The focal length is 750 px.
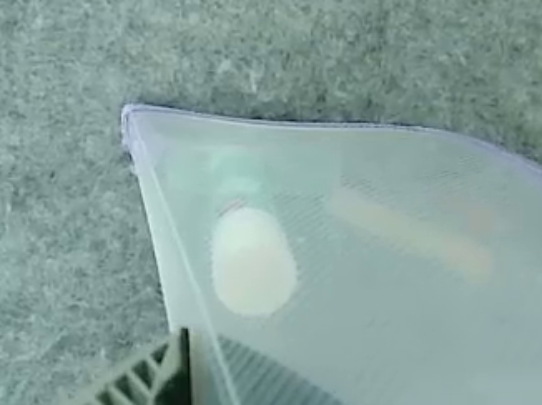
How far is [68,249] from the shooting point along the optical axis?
0.225 m

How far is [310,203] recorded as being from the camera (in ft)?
0.677

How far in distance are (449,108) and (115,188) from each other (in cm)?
11.2

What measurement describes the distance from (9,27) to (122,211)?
0.064m

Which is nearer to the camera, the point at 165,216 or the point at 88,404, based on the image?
the point at 88,404

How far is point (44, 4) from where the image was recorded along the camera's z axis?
22.6 cm

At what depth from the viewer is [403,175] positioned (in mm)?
225

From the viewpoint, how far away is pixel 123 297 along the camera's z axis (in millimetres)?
228

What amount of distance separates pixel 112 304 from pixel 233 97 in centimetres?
7.5

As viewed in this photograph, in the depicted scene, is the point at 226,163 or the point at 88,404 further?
the point at 226,163

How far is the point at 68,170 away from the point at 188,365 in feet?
0.361

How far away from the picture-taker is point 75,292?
225 mm

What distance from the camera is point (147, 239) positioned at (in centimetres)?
23.0

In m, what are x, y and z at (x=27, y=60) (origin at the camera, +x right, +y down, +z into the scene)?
(-0.073, -0.042, 0.225)

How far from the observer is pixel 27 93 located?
0.224 metres

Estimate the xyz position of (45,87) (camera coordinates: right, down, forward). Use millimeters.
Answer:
(-68, -35, 225)

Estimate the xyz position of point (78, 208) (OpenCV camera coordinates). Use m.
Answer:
(-0.058, 0.002, 0.226)

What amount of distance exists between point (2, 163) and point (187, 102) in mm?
58

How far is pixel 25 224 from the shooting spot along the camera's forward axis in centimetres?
22.3
